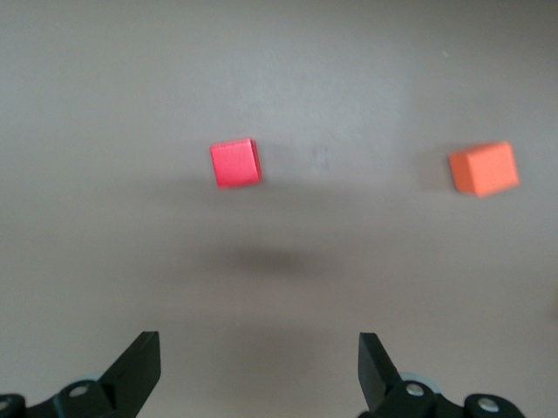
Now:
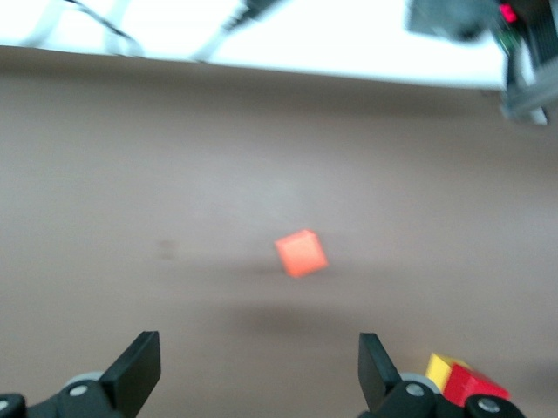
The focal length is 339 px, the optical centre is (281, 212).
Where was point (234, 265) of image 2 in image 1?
[392, 177]
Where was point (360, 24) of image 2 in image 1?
out of view
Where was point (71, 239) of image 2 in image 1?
[205, 141]
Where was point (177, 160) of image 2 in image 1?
[333, 45]
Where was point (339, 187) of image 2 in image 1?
[526, 88]
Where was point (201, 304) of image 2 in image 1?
[352, 220]
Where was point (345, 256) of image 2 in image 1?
[518, 172]
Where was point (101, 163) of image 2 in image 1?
[238, 46]
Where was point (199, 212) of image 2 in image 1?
[356, 114]
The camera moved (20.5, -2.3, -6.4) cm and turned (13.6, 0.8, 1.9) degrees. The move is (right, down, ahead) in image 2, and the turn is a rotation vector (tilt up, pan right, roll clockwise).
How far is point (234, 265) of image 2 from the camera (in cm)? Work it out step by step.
In image 1: (392, 177)
Lens distortion: small
With the camera's turn undone = (392, 177) rotated by (-13.6, -0.8, -1.9) degrees = (387, 254)
Parallax in x = 387 - 234 = 153 px
Pixels from centre = 387 - 281 = 106 px
Depth = (focal length * move right - pixels from centre * move ahead) / parallax = (339 * 20.5 - 106 * (-6.4)) / 153 = (6949.5 - (-678.4)) / 153 = 7627.9 / 153 = 49.9 cm
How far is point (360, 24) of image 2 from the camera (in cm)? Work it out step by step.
In image 1: out of view, so can't triangulate
Depth by eye ~ 50.1 cm
